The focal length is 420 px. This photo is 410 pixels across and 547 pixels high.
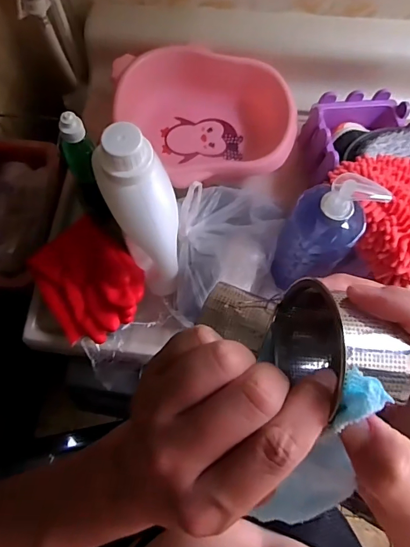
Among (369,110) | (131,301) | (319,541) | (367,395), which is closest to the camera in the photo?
(367,395)

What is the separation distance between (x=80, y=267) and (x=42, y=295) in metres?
0.08

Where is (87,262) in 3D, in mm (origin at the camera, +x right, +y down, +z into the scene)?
(-163, -17, 574)

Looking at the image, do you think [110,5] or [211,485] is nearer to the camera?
[211,485]

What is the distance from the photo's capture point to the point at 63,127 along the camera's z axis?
508 millimetres

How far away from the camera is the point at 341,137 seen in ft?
2.14

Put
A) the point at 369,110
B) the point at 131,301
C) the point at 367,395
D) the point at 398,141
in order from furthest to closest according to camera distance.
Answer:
the point at 369,110 → the point at 398,141 → the point at 131,301 → the point at 367,395

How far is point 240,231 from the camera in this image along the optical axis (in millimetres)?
563

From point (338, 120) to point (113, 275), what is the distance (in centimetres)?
44.8

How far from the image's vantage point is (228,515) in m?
0.17

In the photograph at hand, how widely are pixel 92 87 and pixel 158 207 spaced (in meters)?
0.42

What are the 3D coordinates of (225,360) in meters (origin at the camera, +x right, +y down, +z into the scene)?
(0.009, 0.037, 0.183)

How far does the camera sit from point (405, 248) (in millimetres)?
516

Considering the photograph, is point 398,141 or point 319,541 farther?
point 398,141

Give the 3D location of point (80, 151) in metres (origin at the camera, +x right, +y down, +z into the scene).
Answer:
(-0.173, -0.171, 0.570)

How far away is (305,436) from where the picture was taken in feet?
0.57

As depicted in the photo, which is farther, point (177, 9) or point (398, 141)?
point (177, 9)

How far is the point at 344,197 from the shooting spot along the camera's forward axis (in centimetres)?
44.2

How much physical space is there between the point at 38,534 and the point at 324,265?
0.41m

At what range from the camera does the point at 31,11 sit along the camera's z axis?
61.0 centimetres

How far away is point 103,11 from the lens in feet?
2.32

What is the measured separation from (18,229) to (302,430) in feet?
1.97

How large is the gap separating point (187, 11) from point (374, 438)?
76.4 cm
